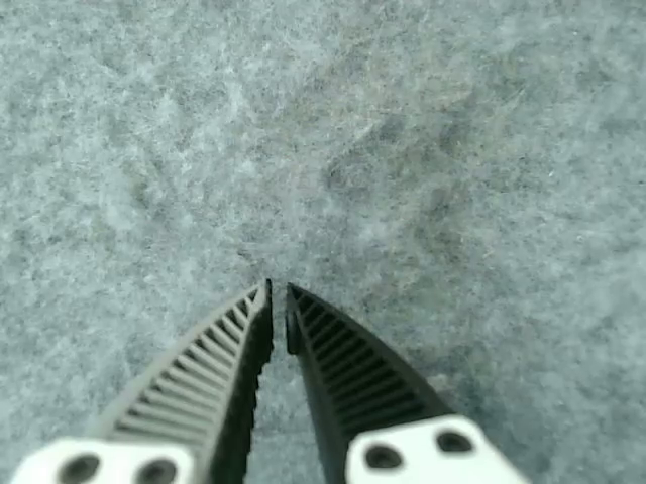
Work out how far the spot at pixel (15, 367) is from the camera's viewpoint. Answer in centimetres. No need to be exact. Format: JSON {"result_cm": 14}
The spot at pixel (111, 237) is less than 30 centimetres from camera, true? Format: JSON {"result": true}
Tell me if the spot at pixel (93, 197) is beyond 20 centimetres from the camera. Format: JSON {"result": false}
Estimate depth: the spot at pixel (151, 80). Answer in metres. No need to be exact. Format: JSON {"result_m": 0.16}
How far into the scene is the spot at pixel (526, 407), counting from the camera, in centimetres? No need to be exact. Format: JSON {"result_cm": 14}
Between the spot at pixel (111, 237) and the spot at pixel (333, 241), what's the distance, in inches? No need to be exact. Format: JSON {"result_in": 3}
